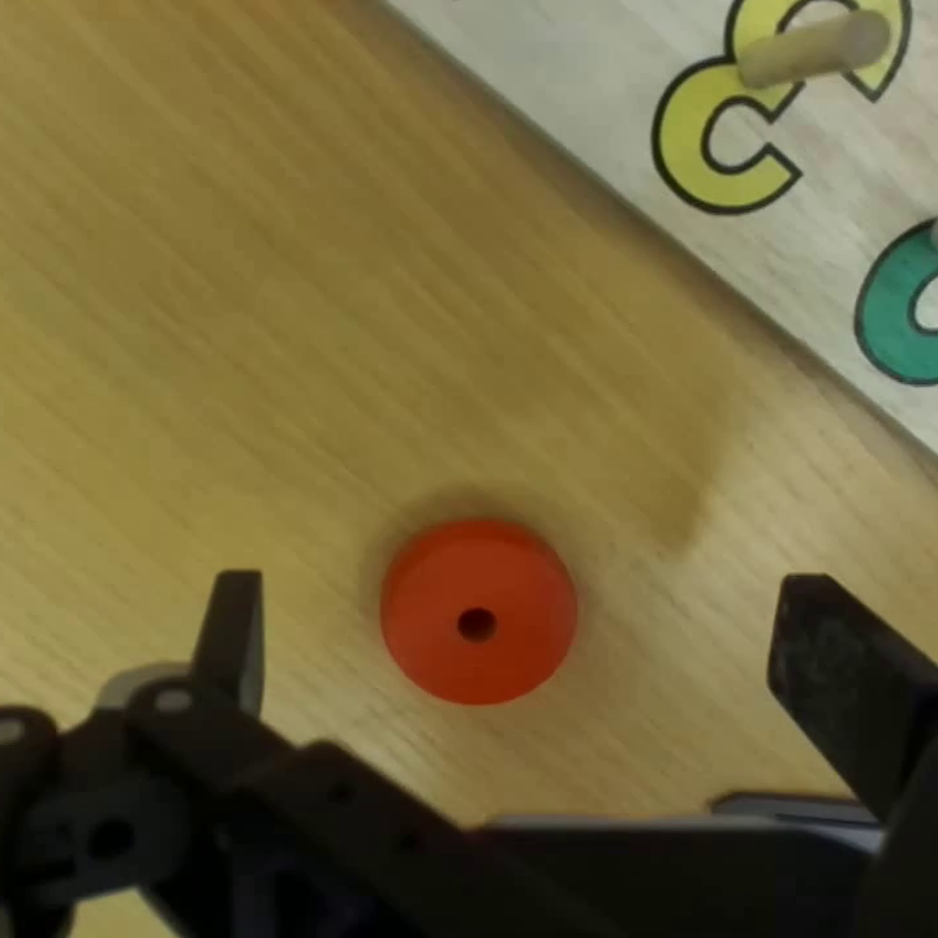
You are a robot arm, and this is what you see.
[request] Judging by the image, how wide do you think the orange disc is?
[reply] around 3.6 centimetres
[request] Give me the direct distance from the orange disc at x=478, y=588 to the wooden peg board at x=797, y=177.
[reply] around 8.5 centimetres
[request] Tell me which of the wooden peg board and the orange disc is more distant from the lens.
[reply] the orange disc
